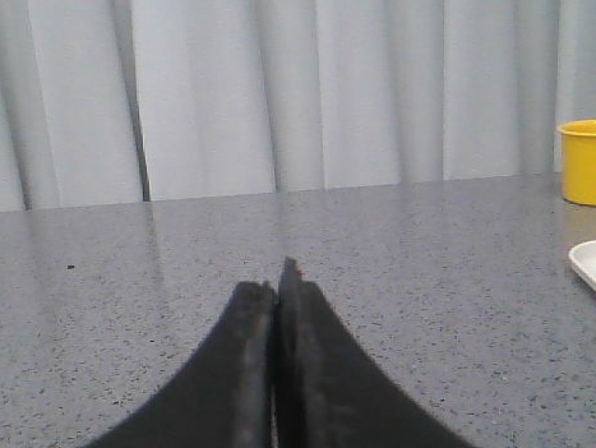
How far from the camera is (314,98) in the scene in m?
0.70

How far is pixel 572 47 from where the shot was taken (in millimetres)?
656

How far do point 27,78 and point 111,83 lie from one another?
3.96 inches

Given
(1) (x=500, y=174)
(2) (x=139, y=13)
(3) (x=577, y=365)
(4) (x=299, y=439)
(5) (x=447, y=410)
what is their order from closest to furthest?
(4) (x=299, y=439) → (5) (x=447, y=410) → (3) (x=577, y=365) → (2) (x=139, y=13) → (1) (x=500, y=174)

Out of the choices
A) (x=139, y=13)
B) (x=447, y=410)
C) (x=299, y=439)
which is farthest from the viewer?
(x=139, y=13)

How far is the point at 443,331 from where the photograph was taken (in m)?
0.38

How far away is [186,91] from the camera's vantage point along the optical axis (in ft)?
2.27

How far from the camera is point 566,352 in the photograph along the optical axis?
34.0 cm

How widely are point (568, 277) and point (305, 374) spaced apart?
15.37 inches

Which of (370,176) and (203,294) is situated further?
(370,176)

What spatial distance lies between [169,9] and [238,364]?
2.104ft

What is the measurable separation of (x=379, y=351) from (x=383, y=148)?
0.38m

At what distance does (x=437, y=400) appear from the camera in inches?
12.23

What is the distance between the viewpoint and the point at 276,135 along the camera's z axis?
0.72m

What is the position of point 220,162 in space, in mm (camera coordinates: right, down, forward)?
(-90, -71, 717)

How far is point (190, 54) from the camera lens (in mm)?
678

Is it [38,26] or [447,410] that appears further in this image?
[38,26]

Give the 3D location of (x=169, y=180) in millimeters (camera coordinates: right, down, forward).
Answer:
(-151, -51, 728)

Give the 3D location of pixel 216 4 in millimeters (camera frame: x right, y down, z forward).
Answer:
(-88, -236, 660)

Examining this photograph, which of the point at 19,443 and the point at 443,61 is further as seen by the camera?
the point at 443,61

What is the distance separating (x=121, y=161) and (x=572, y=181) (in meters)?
0.48

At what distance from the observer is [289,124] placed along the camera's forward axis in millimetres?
715

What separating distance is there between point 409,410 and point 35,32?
706 millimetres
